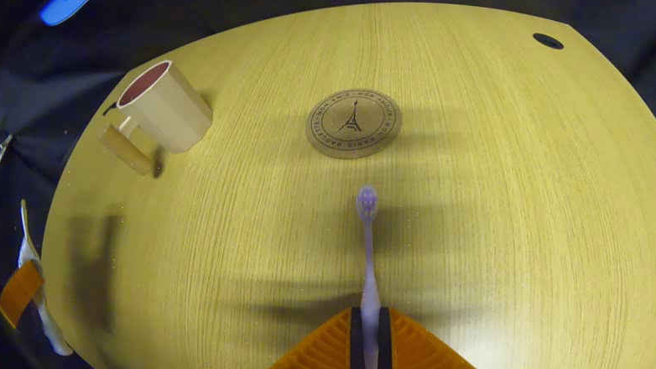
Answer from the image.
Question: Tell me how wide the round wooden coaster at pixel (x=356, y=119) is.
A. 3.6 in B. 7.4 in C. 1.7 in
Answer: A.

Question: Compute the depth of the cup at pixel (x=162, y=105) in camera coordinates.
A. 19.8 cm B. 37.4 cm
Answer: A.

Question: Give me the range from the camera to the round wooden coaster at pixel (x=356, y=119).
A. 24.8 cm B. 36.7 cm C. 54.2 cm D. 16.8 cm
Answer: A.

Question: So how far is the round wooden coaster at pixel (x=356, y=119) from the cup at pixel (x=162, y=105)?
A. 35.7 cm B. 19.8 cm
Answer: B.

